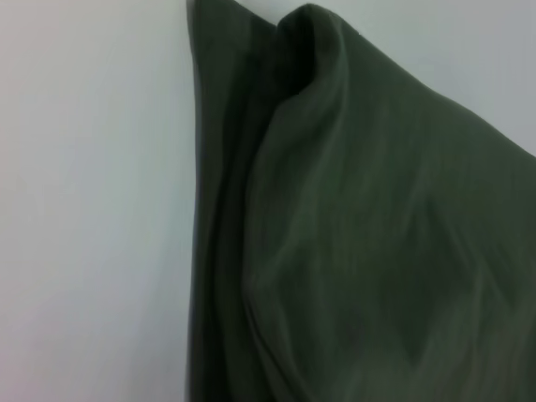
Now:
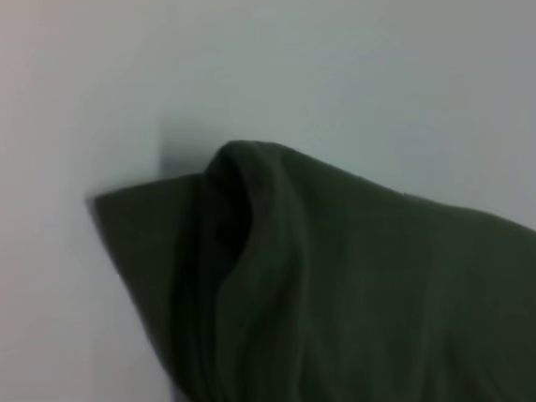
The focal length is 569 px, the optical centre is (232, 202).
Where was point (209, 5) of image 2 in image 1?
out of view
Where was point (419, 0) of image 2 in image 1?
out of view
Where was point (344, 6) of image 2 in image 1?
out of view
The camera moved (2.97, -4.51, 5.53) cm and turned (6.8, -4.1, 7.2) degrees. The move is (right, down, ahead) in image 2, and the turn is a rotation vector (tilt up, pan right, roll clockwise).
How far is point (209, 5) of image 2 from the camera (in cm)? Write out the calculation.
Match in image 1: out of view, so can't triangulate
Depth: about 25.8 cm
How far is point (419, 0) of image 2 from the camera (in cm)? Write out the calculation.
Match in image 1: out of view, so can't triangulate
Depth: about 37.1 cm
